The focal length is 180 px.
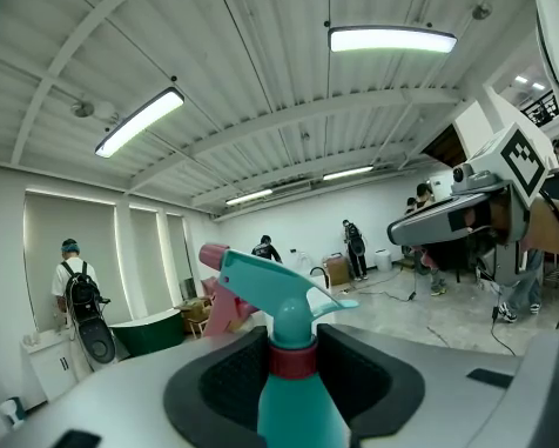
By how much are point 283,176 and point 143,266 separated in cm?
319.6

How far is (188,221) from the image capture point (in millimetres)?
4097

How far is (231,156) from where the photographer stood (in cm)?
287.5

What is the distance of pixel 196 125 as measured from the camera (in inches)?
76.33

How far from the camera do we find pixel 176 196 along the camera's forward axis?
3.58 meters

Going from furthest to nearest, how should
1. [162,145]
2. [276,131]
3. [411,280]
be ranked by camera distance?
[411,280], [276,131], [162,145]

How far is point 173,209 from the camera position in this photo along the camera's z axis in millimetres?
3716

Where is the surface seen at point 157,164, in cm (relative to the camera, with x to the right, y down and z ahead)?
(-181.9, -92.9, 235.1)

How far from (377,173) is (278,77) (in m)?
3.89

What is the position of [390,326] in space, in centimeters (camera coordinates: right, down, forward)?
(132.8, 120.3, 168.4)

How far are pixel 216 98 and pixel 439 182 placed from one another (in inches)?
236.50

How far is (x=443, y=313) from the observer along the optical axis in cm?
147.9

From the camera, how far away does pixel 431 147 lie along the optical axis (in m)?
3.14

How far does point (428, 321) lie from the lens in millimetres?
1475

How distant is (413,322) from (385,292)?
1.20 m

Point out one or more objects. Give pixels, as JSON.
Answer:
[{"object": "red collar", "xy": [291, 359]}, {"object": "teal spray bottle", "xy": [296, 439]}]

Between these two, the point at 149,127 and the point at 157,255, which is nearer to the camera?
the point at 149,127

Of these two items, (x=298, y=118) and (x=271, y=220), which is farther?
(x=271, y=220)
